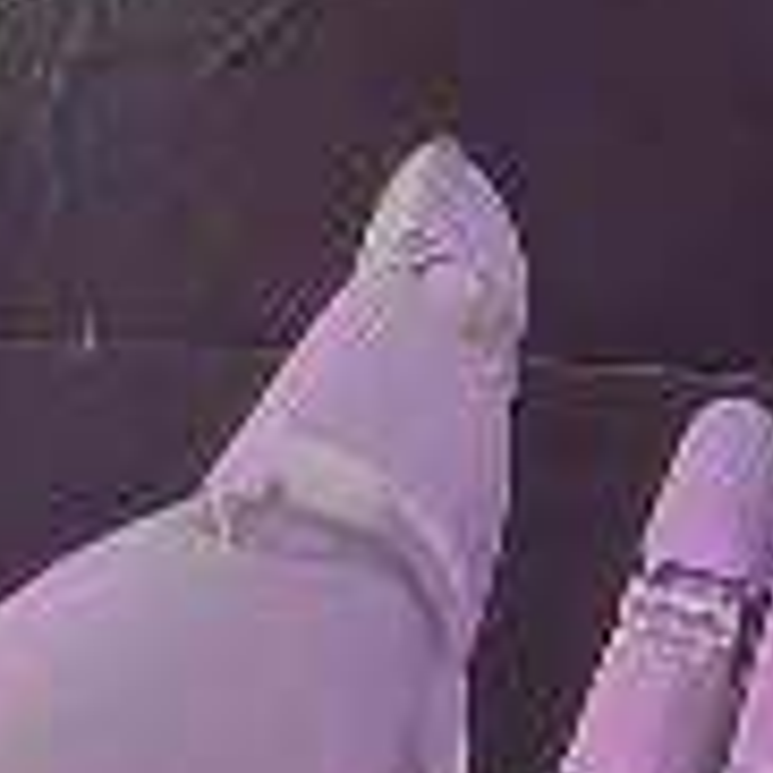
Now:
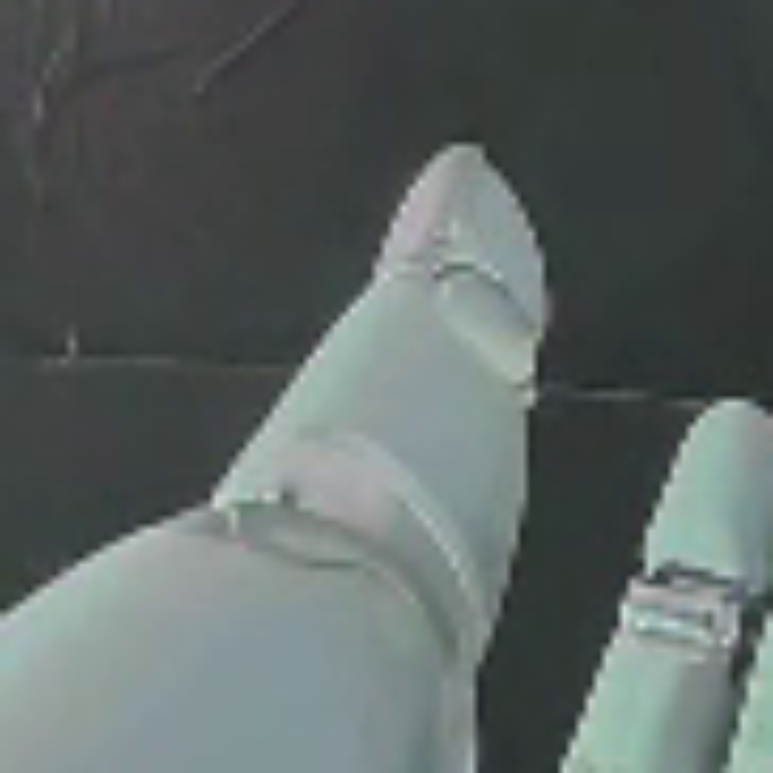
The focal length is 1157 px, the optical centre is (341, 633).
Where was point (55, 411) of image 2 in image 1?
[73, 400]
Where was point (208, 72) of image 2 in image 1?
[220, 58]
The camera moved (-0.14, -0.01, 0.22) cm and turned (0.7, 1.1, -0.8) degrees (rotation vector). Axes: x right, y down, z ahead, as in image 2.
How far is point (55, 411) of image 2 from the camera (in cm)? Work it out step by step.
Match in image 1: (73, 400)
Lens distortion: too large to triangulate
Depth by eye ≈ 103.4 cm
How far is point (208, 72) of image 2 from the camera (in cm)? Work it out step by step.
Match in image 1: (220, 58)
Lens distortion: too large to triangulate
Depth by eye ≈ 107.9 cm
